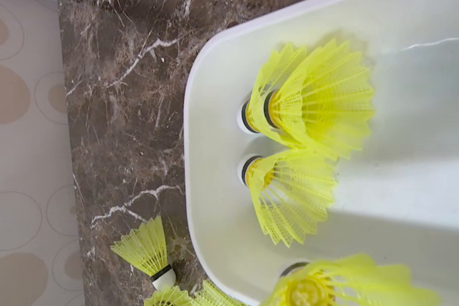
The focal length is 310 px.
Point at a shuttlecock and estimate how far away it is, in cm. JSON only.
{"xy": [140, 245], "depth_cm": 35.5}
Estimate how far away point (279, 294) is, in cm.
10.5
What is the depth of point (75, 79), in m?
0.562
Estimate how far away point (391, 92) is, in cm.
19.1
